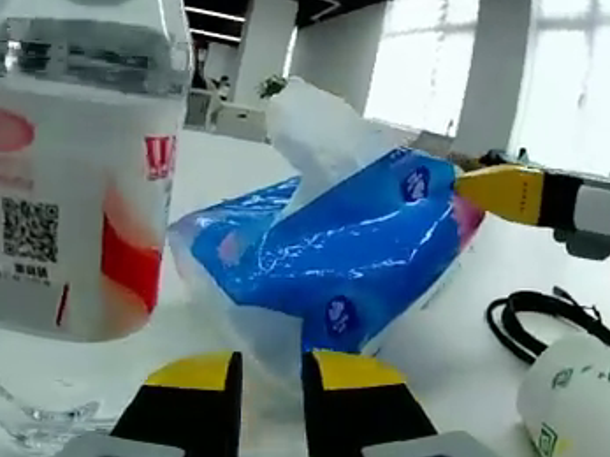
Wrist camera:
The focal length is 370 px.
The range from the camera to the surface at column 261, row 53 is 5086 mm.
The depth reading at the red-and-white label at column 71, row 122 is 48 mm.
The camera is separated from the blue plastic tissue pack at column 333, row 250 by 149 mm.
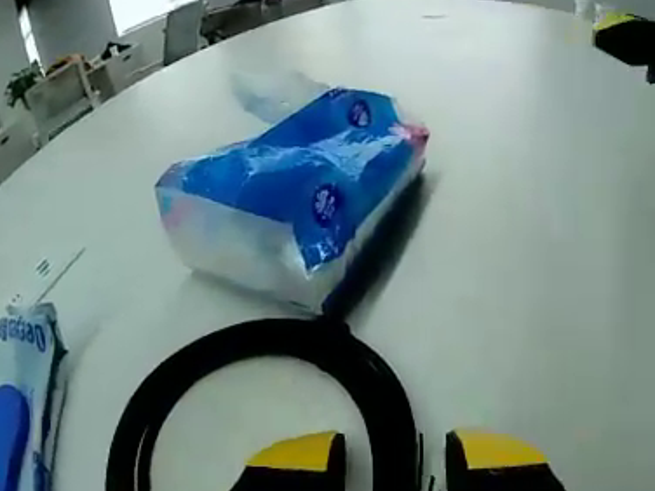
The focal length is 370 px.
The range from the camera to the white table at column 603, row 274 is 149 mm.
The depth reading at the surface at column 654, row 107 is 293 mm.
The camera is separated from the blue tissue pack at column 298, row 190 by 147 mm.
